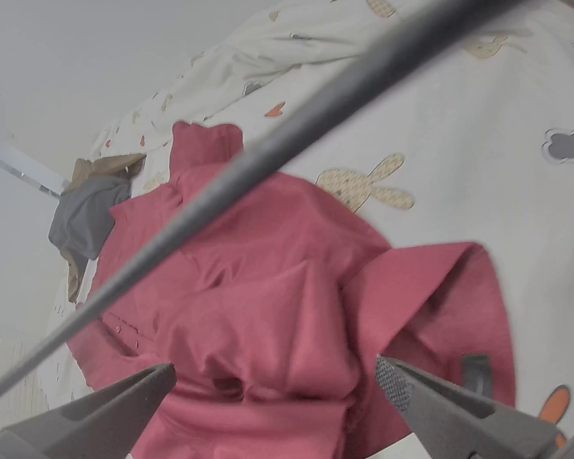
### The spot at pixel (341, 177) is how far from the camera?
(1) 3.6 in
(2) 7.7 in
2

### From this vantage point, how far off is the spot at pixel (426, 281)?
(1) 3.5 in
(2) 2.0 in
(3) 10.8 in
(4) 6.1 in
1

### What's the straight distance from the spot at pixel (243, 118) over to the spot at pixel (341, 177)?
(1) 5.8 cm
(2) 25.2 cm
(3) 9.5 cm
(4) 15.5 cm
2

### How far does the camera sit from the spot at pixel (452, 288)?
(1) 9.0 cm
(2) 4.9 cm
1

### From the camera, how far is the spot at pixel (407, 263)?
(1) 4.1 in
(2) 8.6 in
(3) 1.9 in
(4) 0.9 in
1

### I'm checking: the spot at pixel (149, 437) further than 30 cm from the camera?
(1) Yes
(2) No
2

